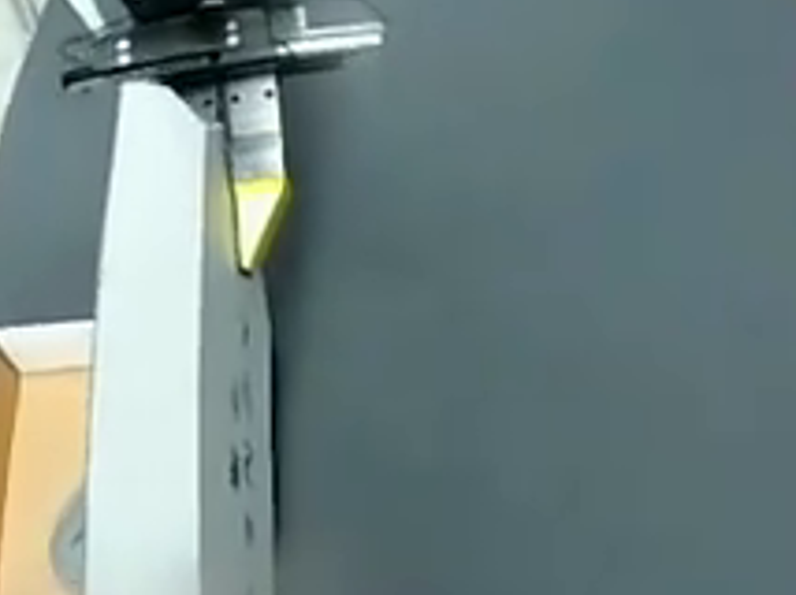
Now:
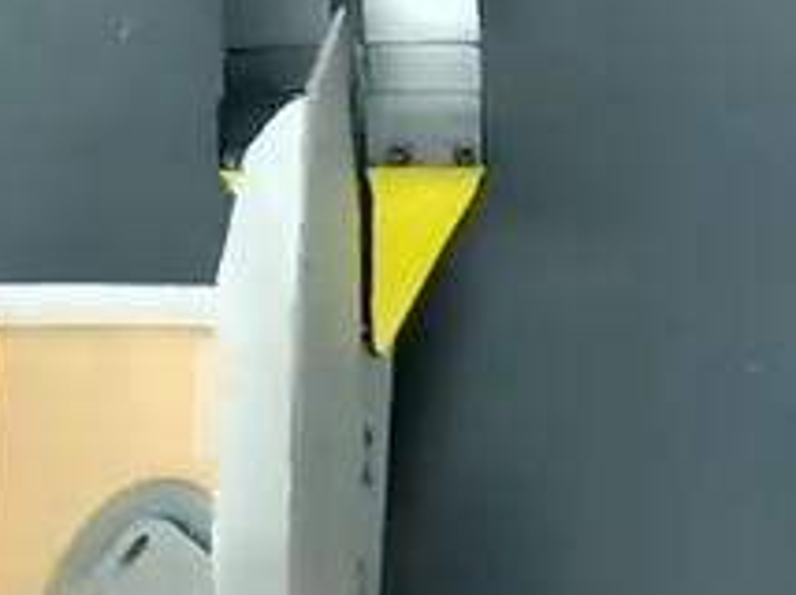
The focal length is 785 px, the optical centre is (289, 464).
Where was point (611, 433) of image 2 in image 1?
[424, 397]
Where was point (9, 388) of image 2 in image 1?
[27, 424]
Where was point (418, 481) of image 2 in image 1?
[300, 439]
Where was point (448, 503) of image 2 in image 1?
[321, 451]
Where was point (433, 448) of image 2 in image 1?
[308, 419]
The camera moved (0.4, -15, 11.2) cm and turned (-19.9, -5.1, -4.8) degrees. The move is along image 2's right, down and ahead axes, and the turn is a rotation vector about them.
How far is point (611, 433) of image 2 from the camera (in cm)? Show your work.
Same point in image 1: (424, 397)
Lens distortion: too large to triangulate
Estimated depth ≈ 24.7 cm
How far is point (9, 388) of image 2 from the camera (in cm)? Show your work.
Same point in image 1: (27, 424)
Lens distortion: too large to triangulate
Estimated depth ≈ 27.3 cm
